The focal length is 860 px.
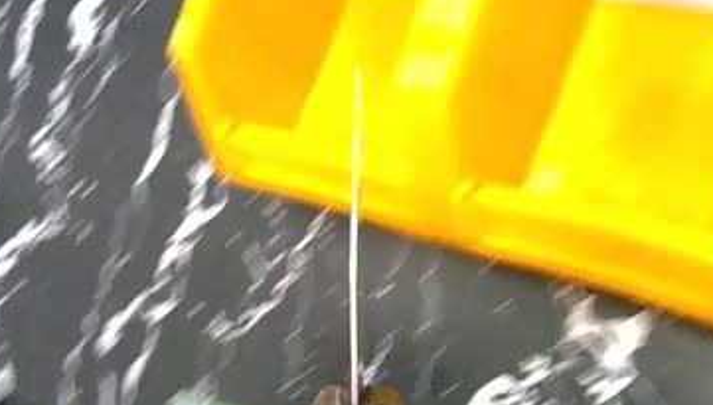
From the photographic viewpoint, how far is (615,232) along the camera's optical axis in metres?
0.267

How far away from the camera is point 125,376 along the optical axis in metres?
0.428

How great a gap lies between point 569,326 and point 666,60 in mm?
104

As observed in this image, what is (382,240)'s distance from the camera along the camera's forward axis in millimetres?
368

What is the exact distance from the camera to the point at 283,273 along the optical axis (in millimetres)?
391

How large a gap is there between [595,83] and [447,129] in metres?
0.079

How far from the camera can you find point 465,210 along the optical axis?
0.980 ft

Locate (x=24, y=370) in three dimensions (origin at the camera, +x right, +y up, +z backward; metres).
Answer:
(-0.181, -0.093, -0.470)

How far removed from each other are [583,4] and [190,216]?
0.213m

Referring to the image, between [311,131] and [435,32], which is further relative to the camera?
[311,131]

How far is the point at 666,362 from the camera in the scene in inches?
11.38

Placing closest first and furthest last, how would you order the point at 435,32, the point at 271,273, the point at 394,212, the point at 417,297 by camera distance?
1. the point at 435,32
2. the point at 394,212
3. the point at 417,297
4. the point at 271,273

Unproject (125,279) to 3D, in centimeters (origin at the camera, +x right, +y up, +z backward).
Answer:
(-11.9, -4.1, -44.7)

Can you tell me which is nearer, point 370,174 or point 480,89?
point 480,89

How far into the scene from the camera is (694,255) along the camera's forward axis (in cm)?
25.1

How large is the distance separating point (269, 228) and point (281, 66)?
0.073 metres

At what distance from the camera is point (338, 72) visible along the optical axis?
0.402 meters

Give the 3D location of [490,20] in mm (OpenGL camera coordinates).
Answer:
(44, 59, -287)

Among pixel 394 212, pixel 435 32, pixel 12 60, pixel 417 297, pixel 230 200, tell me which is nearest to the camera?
pixel 435 32

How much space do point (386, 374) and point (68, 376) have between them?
19.5 centimetres

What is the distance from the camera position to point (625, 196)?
30.9 cm

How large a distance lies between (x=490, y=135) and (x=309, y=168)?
0.082 meters

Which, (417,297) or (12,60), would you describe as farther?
(12,60)
